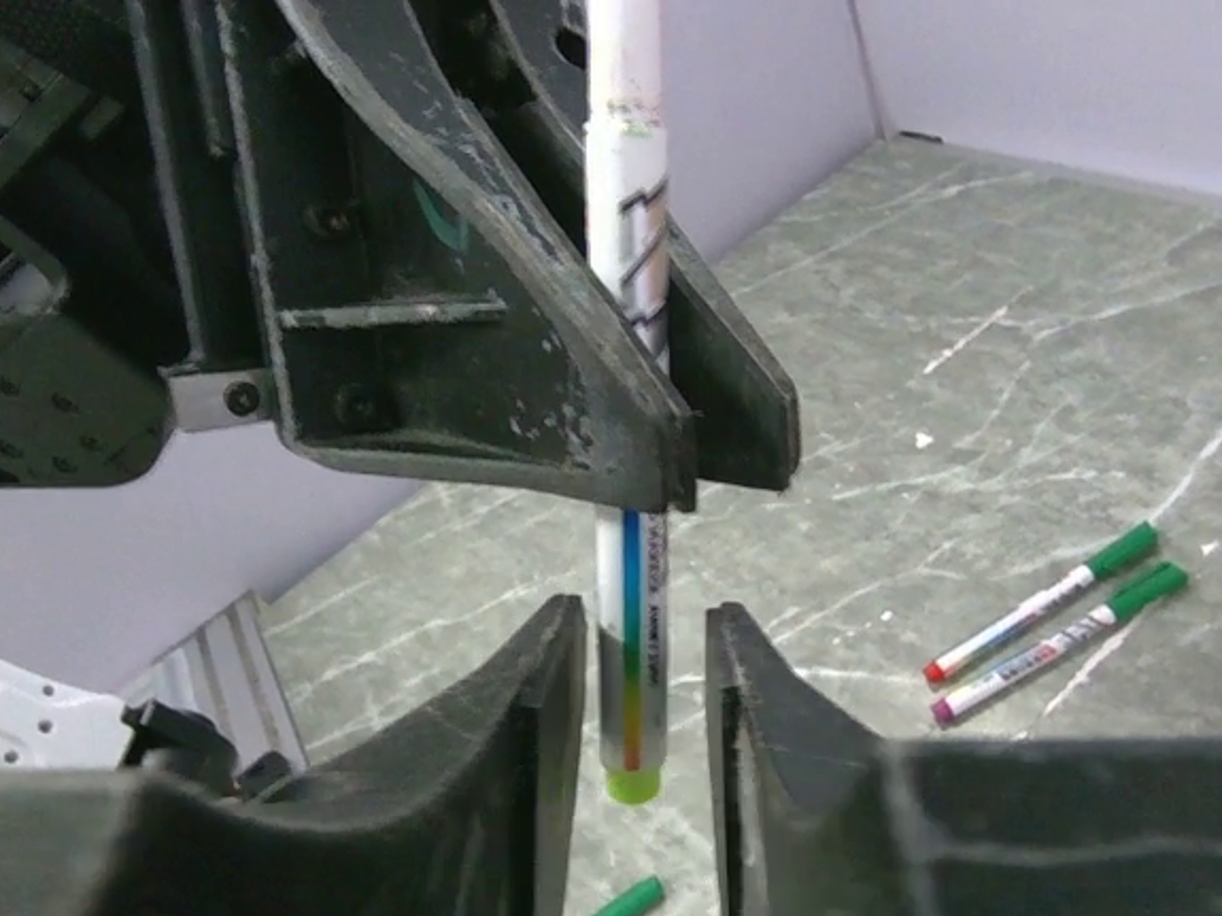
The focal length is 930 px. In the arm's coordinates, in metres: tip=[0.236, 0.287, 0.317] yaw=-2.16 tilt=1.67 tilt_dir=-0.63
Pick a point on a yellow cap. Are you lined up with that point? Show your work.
Yellow cap: at (632, 787)
Going straight down, the gripper lands at: (648, 621)
Offset right in the picture ~ -0.008 m
Offset up in the picture ~ -0.021 m
Picture right, in the arm's axes = (cos(yaw), sin(yaw)) = (cos(-2.16), sin(-2.16)) = (-0.556, -0.831)
Picture up, in the arm's axes = (-sin(yaw), cos(yaw)) = (0.831, -0.556)
Move = offset right * picture right + offset up * picture up = -0.008 * (-0.556, -0.831) + (-0.021) * (0.831, -0.556) = (-0.013, 0.018) m
Target = tip + move = (0.236, 0.287) + (-0.013, 0.018) = (0.223, 0.305) m
Length of the move = sqrt((-0.013)**2 + 0.018**2) = 0.022 m
Lined up (within 0.02 m)? 0.022 >= 0.02, so no
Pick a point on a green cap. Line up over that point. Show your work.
Green cap: at (1133, 547)
Going straight down, the gripper lands at: (648, 621)
Offset right in the picture ~ 0.136 m
Offset up in the picture ~ 0.232 m
Picture right, in the arm's axes = (cos(yaw), sin(yaw)) = (cos(-2.16), sin(-2.16)) = (-0.556, -0.831)
Picture up, in the arm's axes = (-sin(yaw), cos(yaw)) = (0.831, -0.556)
Move = offset right * picture right + offset up * picture up = 0.136 * (-0.556, -0.831) + 0.232 * (0.831, -0.556) = (0.117, -0.242) m
Target = tip + move = (0.236, 0.287) + (0.117, -0.242) = (0.353, 0.045) m
Length of the move = sqrt(0.117**2 + (-0.242)**2) = 0.269 m
Lined up before the move (within 0.02 m)? 0.269 >= 0.02, so no
